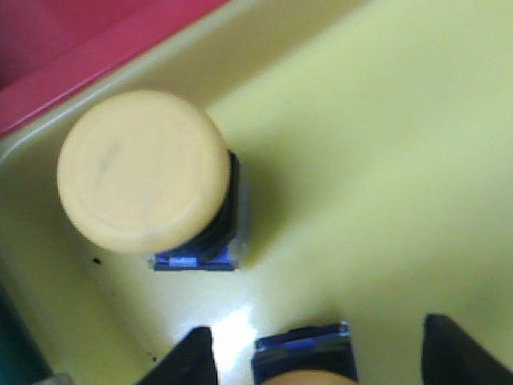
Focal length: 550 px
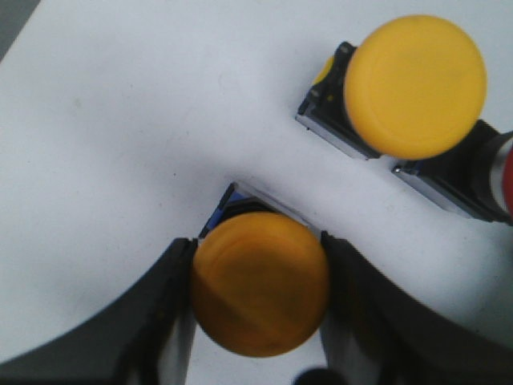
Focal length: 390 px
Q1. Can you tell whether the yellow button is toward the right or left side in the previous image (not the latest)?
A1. left

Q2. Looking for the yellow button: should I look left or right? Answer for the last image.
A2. right

